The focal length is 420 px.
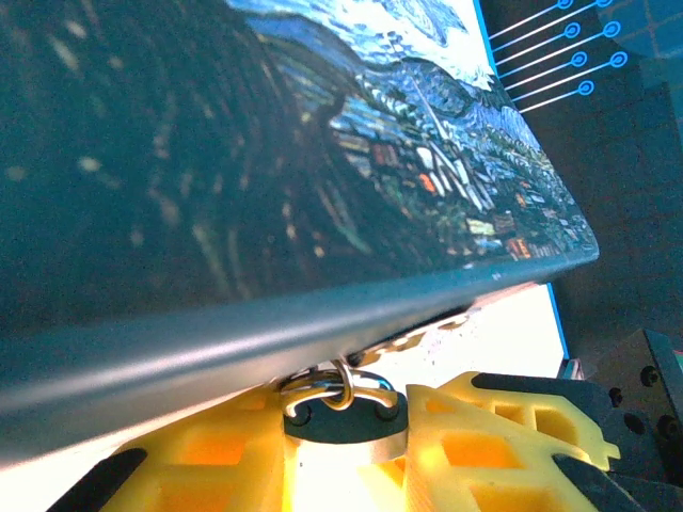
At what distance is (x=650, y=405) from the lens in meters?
0.123

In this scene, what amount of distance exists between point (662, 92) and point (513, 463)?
0.591 meters

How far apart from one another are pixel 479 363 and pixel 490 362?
0.078 ft

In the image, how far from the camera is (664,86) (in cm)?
48.1

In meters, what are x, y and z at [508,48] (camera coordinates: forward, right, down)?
(0.565, 0.229, -0.284)

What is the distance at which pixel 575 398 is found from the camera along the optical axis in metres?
0.119

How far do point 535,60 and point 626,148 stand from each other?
6.49 inches

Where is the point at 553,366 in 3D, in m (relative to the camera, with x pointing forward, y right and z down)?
(0.500, 0.257, 0.135)

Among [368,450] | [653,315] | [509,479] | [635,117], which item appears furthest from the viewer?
[653,315]

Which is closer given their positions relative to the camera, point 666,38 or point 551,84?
point 666,38

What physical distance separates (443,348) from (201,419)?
0.235 m

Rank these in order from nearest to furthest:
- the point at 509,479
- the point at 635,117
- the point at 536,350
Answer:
the point at 509,479
the point at 536,350
the point at 635,117

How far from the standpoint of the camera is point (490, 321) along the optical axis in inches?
14.31

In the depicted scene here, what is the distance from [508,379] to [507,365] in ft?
0.908

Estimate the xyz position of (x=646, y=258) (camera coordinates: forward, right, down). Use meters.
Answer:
(0.530, 0.393, 0.004)

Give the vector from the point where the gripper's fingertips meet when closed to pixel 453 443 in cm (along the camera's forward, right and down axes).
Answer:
(-2.5, 1.7, -0.3)

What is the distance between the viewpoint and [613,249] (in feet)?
1.801

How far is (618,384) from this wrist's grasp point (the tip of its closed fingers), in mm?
100

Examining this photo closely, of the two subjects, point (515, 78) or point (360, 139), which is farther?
point (515, 78)

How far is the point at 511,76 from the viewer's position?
57.0cm

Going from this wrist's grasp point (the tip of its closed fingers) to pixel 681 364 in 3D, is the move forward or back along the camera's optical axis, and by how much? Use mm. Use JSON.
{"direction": "forward", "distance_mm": 39}

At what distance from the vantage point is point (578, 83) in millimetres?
528

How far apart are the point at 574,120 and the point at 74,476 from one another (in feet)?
2.029

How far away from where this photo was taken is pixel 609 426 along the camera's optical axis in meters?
0.115

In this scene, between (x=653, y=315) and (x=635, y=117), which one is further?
(x=653, y=315)

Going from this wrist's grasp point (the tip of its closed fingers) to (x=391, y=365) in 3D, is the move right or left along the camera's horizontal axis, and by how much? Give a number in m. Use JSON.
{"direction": "right", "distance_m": 0.027}

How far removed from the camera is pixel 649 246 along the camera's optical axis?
0.525m
